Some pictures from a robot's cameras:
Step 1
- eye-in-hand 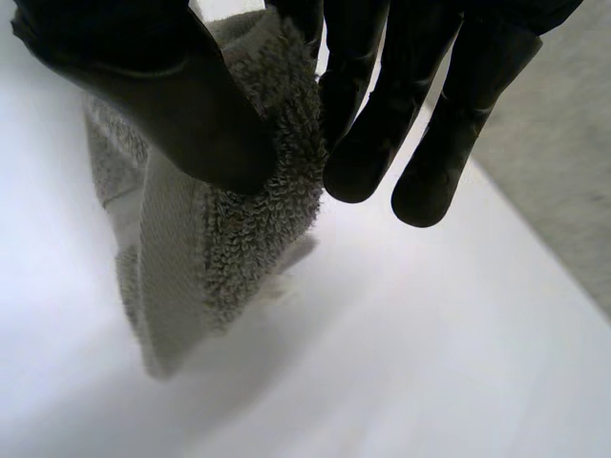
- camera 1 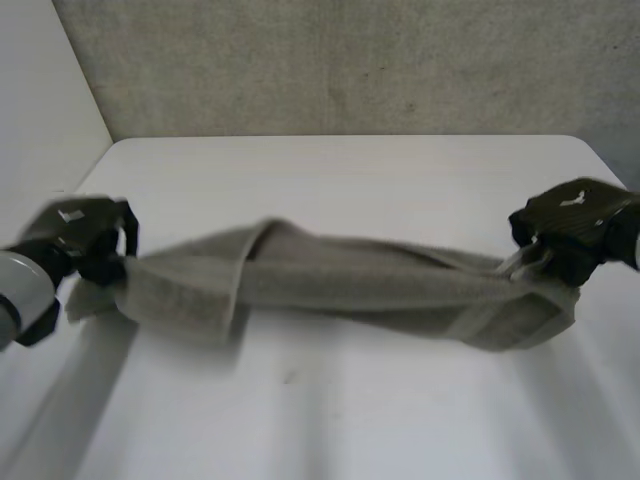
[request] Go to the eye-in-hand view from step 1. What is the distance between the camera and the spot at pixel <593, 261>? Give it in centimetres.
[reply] 60.6cm
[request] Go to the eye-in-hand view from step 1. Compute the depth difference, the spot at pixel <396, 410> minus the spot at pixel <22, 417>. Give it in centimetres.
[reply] 10.9cm
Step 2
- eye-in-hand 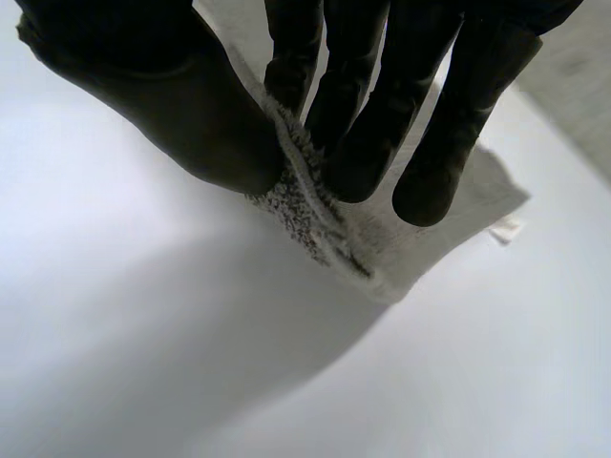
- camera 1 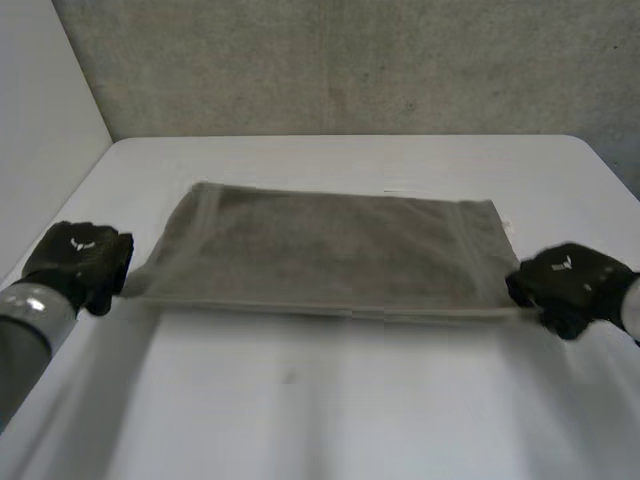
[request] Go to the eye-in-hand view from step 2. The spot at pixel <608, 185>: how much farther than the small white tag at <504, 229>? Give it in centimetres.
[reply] 21.3cm
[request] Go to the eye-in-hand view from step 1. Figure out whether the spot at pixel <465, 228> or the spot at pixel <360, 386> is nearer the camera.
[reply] the spot at pixel <360, 386>
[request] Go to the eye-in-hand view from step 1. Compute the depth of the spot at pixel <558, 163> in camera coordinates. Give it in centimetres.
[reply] 59.9cm
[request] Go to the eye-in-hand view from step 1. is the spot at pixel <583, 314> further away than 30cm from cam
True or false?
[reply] true
